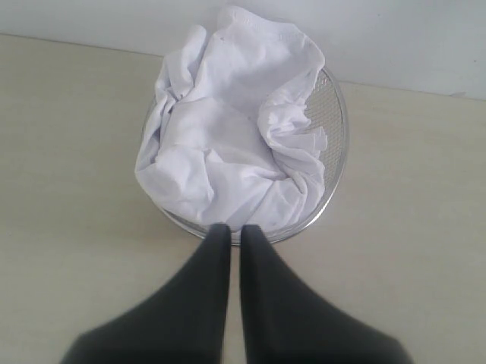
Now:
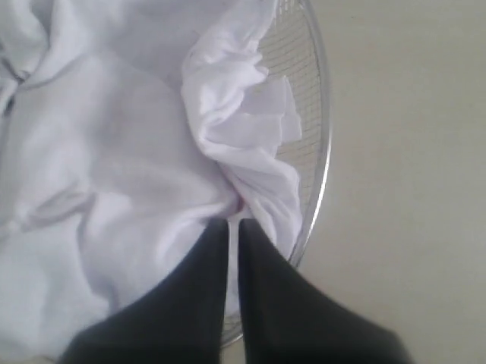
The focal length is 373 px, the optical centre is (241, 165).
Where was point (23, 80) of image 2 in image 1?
[178, 100]
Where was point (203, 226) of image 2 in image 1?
[264, 177]
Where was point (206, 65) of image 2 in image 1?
[273, 105]
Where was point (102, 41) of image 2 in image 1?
[217, 91]
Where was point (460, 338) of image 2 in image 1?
[449, 320]
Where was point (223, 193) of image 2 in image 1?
[277, 170]
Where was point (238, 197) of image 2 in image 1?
[286, 174]
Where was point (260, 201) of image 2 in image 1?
[300, 174]
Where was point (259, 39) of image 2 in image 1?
[305, 99]
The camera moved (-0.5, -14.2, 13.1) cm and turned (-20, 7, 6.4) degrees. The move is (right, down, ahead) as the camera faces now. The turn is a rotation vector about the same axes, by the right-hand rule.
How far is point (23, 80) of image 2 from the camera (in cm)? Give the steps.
Match in image 1: (178, 100)
Lens distortion: small
Without the rotation = (178, 100) rotated by (20, -7, -6.4) degrees = (101, -42)
Shift in y = -42 - 80 = -122 px
Pixels from centre = -42 - 165 = -207 px
Depth = (focal length × move down - pixels from centre × move ahead) / shift = (373 × (-14.2) - (-207) × 13.1) / (-122) = (-5296.6 - (-2711.7)) / (-122) = -2584.9 / (-122) = 21.2 cm
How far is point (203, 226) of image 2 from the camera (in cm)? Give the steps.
Match in image 1: (264, 177)
Lens distortion: small
Without the rotation = (264, 177) rotated by (20, -7, -6.4) degrees = (212, 43)
Shift in y = 43 - 226 = -183 px
Pixels from centre = 43 - 165 = -122 px
Depth = (focal length × move down - pixels from centre × move ahead) / shift = (373 × (-14.2) - (-122) × 13.1) / (-183) = (-5296.6 - (-1598.2)) / (-183) = -3698.4 / (-183) = 20.2 cm
